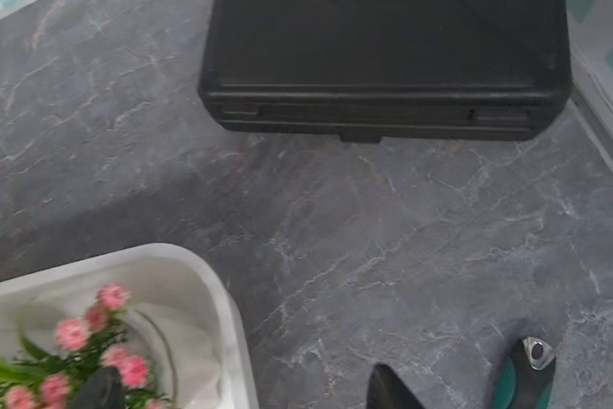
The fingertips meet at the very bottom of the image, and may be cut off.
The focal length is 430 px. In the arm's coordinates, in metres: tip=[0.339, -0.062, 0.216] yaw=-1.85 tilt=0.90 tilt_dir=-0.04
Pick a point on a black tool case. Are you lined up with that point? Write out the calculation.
Black tool case: pixel (390, 12)
Spot straight below the gripper: (338, 370)
Error right in the image ≈ 0.055 m
Error up in the image ≈ 0.200 m
Image right, in the arm's axes = (cos(yaw), sin(yaw)) = (cos(-1.85), sin(-1.85)) = (-0.276, -0.961)
Image up, in the arm's axes = (-sin(yaw), cos(yaw)) = (0.961, -0.276)
Move = error right × image right + error up × image up = 0.055 × (-0.276, -0.961) + 0.200 × (0.961, -0.276) = (0.177, -0.108) m
New position = tip + move = (0.339, -0.062) + (0.177, -0.108) = (0.516, -0.170) m
Length of the move = √(0.177² + (-0.108)²) = 0.207 m
Lined up (within 0.02 m)? 0.207 ≥ 0.02, so no
